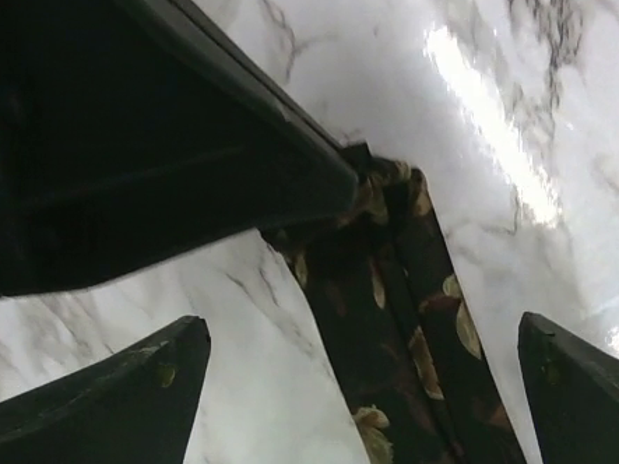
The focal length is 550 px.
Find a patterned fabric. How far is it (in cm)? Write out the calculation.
Pixel: (373, 270)
Edge pixels: (348, 406), (482, 356)
Span in the image = √((482 − 348)² + (406 − 356)²) = 143 px
Actual span ≈ 5.4 cm
Depth = focal length × actual span / span in the image = 550 × 5.4 / 143 = 20.8 cm
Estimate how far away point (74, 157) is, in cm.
10.5
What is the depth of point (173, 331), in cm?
13.2
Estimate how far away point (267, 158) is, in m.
0.13
